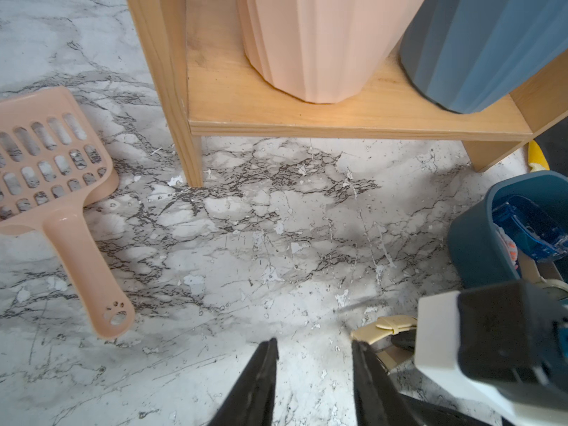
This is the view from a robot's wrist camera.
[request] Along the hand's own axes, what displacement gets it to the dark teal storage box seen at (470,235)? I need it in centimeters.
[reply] right 15.3, down 3.2, forward 13.7
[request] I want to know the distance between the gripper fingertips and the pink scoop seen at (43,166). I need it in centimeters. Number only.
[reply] 24.5
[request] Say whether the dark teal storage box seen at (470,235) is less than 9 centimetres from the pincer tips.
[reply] no
